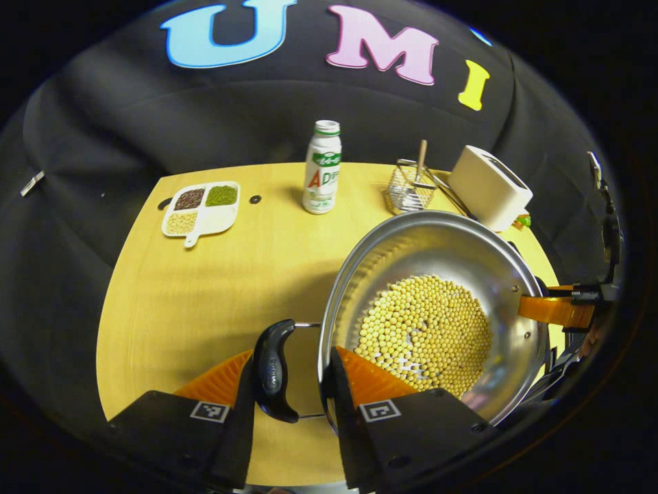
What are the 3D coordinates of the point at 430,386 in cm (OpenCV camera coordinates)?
(11.7, 16.2, 16.9)

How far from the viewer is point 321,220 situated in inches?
12.11

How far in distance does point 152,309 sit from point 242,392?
210 mm

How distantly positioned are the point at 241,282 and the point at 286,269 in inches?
2.18

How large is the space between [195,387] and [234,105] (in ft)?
1.512

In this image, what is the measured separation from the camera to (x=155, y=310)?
197 mm

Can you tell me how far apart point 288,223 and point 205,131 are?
288mm

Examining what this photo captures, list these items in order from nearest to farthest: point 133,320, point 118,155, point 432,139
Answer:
point 133,320, point 118,155, point 432,139

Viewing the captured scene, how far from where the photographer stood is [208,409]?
5.5 cm

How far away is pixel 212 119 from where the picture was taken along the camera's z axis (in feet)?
1.016

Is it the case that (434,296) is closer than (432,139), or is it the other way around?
(434,296)

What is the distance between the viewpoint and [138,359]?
15.3 cm

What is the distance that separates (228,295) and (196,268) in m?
0.063

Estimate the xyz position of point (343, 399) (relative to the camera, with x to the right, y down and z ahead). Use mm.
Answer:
(11, 82, 81)

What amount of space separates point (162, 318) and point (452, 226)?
35.5 centimetres

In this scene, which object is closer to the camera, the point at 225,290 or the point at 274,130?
the point at 225,290

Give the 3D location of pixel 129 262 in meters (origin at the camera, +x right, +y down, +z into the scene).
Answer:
(-0.293, 0.025, 0.226)

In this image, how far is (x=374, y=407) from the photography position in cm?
6.6

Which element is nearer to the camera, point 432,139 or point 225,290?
point 225,290

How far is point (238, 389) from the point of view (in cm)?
8.2

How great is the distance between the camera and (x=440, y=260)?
244mm

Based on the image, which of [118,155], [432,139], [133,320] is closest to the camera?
[133,320]

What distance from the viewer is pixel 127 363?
0.144 metres
